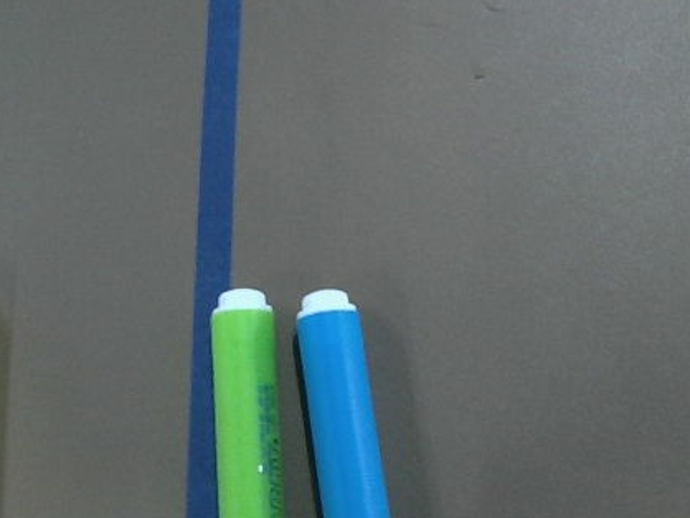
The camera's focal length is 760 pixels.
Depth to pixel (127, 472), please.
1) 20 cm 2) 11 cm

1

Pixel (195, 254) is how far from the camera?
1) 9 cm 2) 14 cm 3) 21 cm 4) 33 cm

3

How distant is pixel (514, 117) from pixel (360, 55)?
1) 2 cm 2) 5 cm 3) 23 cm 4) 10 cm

2

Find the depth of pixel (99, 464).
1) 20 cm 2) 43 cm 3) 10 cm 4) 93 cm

1

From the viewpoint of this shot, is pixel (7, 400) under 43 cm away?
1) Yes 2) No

1

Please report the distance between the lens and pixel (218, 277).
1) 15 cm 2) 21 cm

2

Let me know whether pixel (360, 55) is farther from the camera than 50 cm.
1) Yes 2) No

2

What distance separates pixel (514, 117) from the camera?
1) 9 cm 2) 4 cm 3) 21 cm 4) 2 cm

3

